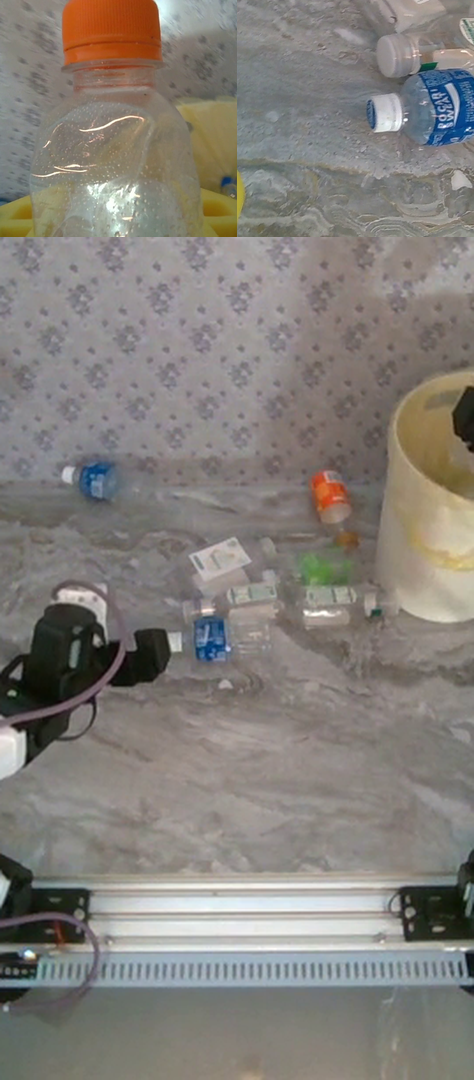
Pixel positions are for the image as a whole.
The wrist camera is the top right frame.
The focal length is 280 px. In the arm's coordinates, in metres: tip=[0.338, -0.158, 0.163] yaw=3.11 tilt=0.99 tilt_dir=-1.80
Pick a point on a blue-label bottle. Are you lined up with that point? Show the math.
Blue-label bottle: pixel (446, 107)
Spot straight below the gripper: (323, 215)
Gap right in the image: about 0.080 m
Gap up in the image: about 0.074 m
Image right, in the arm's axes = (cos(yaw), sin(yaw)) = (cos(3.11), sin(3.11)) = (-1.000, 0.032)
Image up, in the arm's axes = (-sin(yaw), cos(yaw)) = (-0.032, -1.000)
Move = gap right * image right + gap up * image up = 0.080 * (-1.000, 0.032) + 0.074 * (-0.032, -1.000) = (-0.082, -0.071) m
Target = tip + move = (0.338, -0.158) + (-0.082, -0.071) = (0.256, -0.229) m
Distance to move = sqrt((-0.082)^2 + (-0.071)^2) = 0.108 m
Lined up (within 0.02 m)? 0.108 >= 0.02, so no
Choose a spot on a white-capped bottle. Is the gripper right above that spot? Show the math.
White-capped bottle: pixel (428, 52)
Spot straight below the gripper: (323, 215)
Gap right in the image: about 0.078 m
Gap up in the image: about 0.137 m
Image right, in the arm's axes = (cos(yaw), sin(yaw)) = (cos(3.11), sin(3.11)) = (-1.000, 0.032)
Image up, in the arm's axes = (-sin(yaw), cos(yaw)) = (-0.032, -1.000)
Move = gap right * image right + gap up * image up = 0.078 * (-1.000, 0.032) + 0.137 * (-0.032, -1.000) = (-0.082, -0.135) m
Target = tip + move = (0.338, -0.158) + (-0.082, -0.135) = (0.256, -0.293) m
Distance to move = sqrt((-0.082)^2 + (-0.135)^2) = 0.158 m
Lined up (within 0.02 m)? 0.158 >= 0.02, so no
